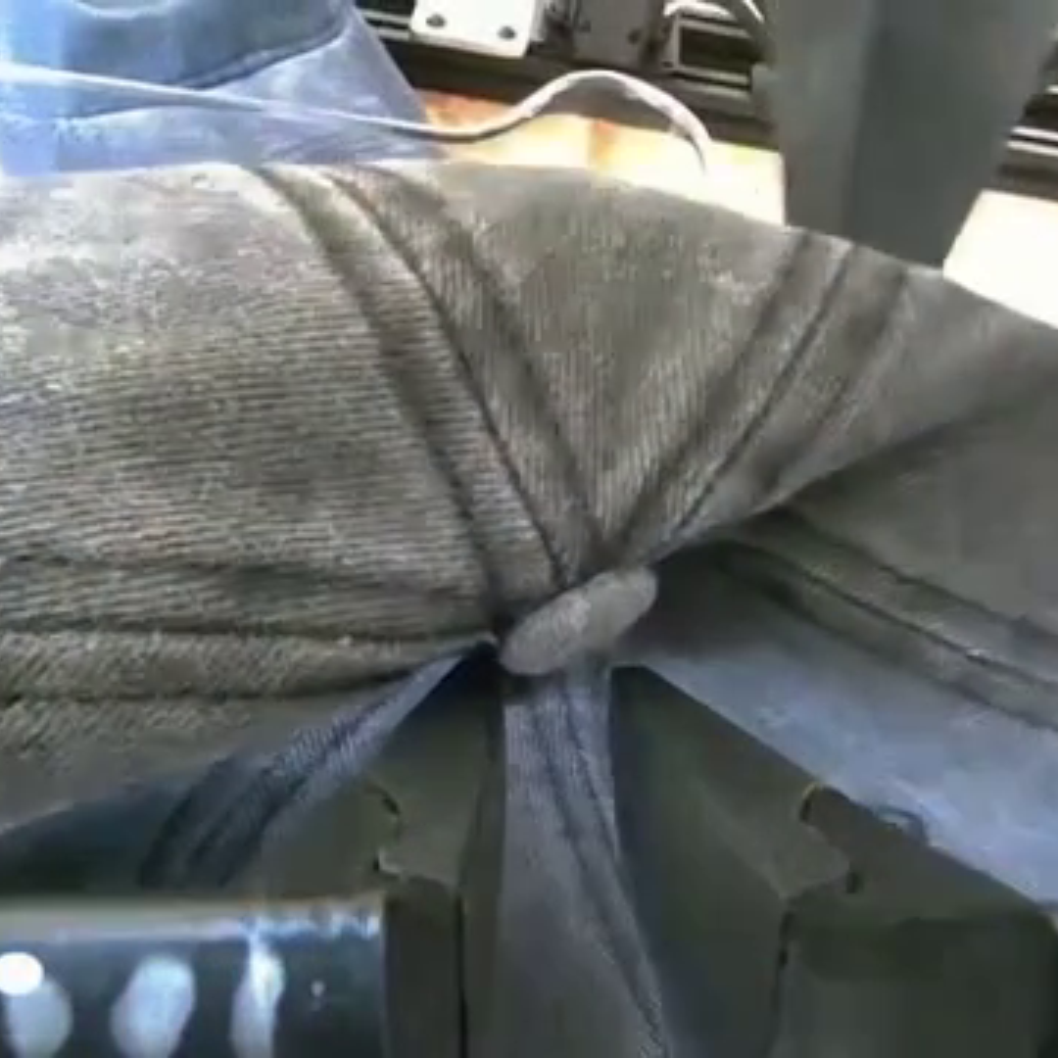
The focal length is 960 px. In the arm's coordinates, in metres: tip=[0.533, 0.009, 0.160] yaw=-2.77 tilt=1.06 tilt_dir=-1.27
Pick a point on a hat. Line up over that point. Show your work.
Hat: pixel (412, 468)
Going straight down, the gripper lands at: (569, 702)
Error right in the picture: about -0.020 m
Error up in the picture: about 0.008 m
Picture right, in the arm's axes = (cos(yaw), sin(yaw)) = (cos(-2.77), sin(-2.77)) = (-0.932, -0.363)
Picture up, in the arm's axes = (-sin(yaw), cos(yaw)) = (0.363, -0.932)
Move = error right * picture right + error up * picture up = -0.020 * (-0.932, -0.363) + 0.008 * (0.363, -0.932) = (0.022, 0.000) m
Goal = tip + move = (0.533, 0.009) + (0.022, 0.000) = (0.555, 0.009) m
Length of the move = sqrt(0.022^2 + 0.000^2) = 0.022 m
Already lined up (within 0.02 m)? 0.022 >= 0.02, so no
